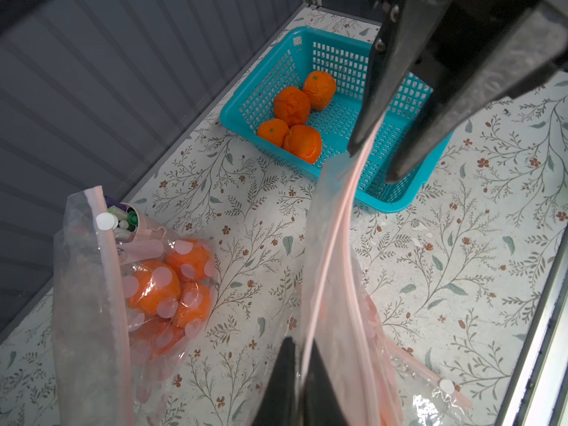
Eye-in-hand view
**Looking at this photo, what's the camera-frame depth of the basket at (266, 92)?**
About 0.483 m.

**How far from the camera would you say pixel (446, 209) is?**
About 0.385 m.

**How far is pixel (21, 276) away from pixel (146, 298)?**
About 0.365 m.

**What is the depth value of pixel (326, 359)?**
About 0.100 m.

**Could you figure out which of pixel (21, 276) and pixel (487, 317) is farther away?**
Pixel (21, 276).

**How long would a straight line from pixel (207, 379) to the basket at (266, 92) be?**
About 0.484 m.

